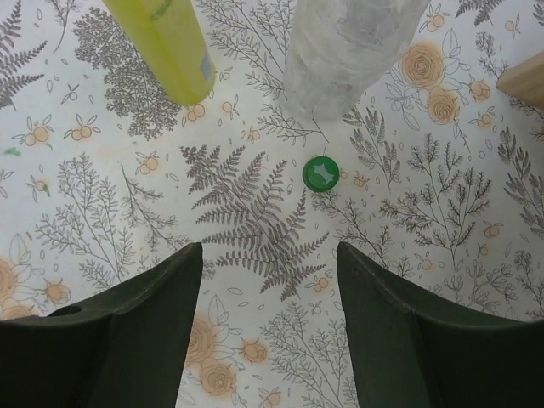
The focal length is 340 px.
Going to the green cap at x=321, y=172 and then back again, does the gripper move rightward first, in the camera's view?
Answer: yes
Which side edge of the image, right or left, would the floral cloth at x=117, y=176 reach first if pushed sideways along the shortest route out?
Answer: left
In the camera's view, would moving the gripper a little to the left bring it sideways nearer to the green cap at x=321, y=172?
Answer: no
